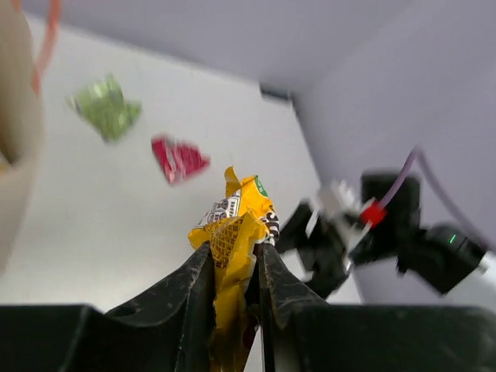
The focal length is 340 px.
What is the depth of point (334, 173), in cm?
91.5
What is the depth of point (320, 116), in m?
0.939
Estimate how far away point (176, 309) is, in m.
0.075
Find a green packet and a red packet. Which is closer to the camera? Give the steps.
Green packet: pixel (100, 103), depth ≈ 53.1 cm
Red packet: pixel (181, 161), depth ≈ 60.4 cm
Comparison: 53.1 < 60.4
Answer: green packet
